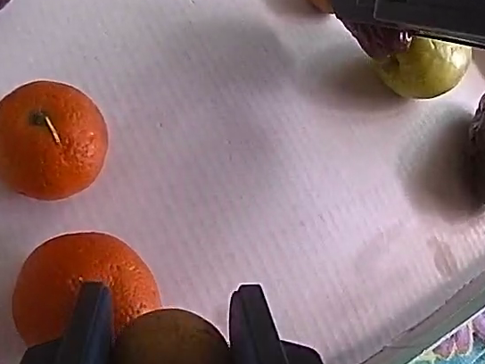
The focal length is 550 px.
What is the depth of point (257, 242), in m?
0.18
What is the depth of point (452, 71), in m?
0.20
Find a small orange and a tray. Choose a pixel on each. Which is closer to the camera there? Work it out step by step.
Small orange: at (48, 140), depth ≈ 15.1 cm
Tray: at (267, 160), depth ≈ 19.8 cm
Depths: 15.1 < 19.8
Closer: small orange
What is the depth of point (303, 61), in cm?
22.4
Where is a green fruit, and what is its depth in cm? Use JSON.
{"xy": [430, 68], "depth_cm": 20.0}
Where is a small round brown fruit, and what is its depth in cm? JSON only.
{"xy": [172, 358], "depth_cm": 10.8}
